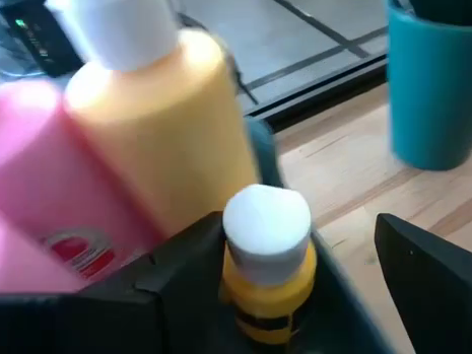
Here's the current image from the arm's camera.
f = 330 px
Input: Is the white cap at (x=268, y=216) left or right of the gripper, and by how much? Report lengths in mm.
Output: 10 left
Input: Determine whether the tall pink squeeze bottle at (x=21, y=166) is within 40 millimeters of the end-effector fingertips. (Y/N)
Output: N
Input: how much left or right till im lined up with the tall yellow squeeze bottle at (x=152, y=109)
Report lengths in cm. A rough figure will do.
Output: 4 left
